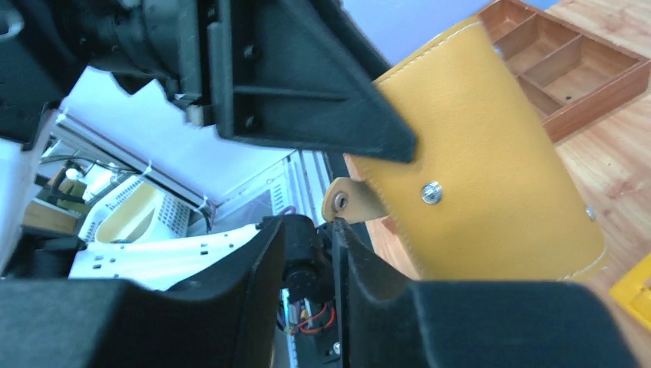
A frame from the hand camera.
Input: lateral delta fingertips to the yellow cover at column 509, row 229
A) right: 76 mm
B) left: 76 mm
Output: A
